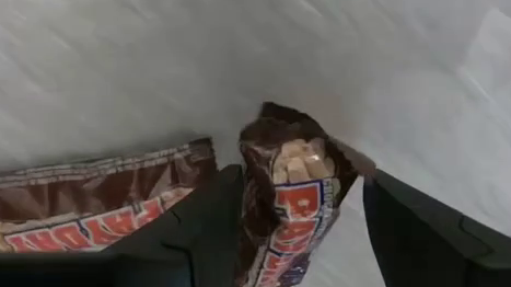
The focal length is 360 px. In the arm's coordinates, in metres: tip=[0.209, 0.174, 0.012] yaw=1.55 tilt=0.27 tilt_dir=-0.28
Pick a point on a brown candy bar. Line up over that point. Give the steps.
Brown candy bar: pixel (287, 201)
Where the gripper would land: (306, 179)
Gap right in the picture ≈ -0.005 m
Gap up in the picture ≈ 0.004 m
Picture right, in the arm's axes = (cos(yaw), sin(yaw)) = (cos(1.55), sin(1.55)) = (0.021, 1.000)
Picture up, in the arm's axes = (-sin(yaw), cos(yaw)) = (-1.000, 0.021)
Move = gap right × picture right + gap up × picture up = -0.005 × (0.021, 1.000) + 0.004 × (-1.000, 0.021) = (-0.004, -0.005) m
New position = tip + move = (0.209, 0.174) + (-0.004, -0.005) = (0.205, 0.169) m
Length of the move = √((-0.004)² + (-0.005)²) = 0.006 m
Lined up before moving (within 0.02 m)? 0.006 < 0.02, so yes
